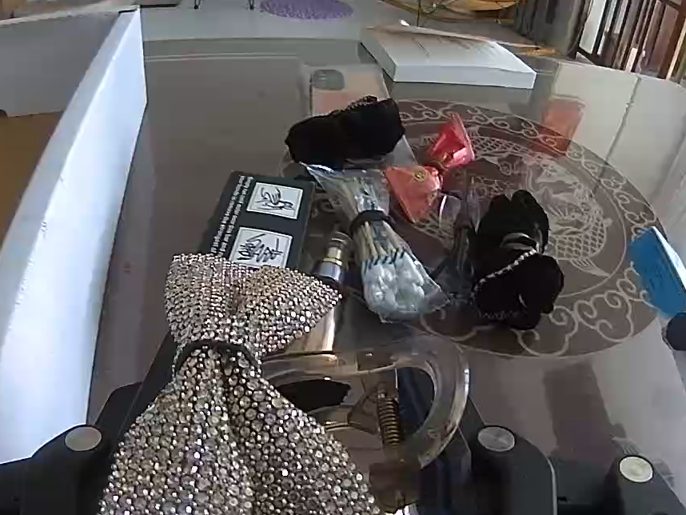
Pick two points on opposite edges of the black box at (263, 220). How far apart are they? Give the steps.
Physical size ≈ 5.9 cm
Opposite edges: (211, 216), (308, 224)
Apparent size = sqrt((308 - 211)^2 + (224 - 216)^2) = 97 px
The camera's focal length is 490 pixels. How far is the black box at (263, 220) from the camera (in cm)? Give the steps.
Depth = focal length * physical size / apparent size = 490 * 5.9 / 97 = 29.8 cm
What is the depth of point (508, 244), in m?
0.29
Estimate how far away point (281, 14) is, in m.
2.39
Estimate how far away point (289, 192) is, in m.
0.32
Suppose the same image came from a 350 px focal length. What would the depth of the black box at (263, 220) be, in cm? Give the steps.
Depth = focal length * physical size / apparent size = 350 * 5.9 / 97 = 21.3 cm
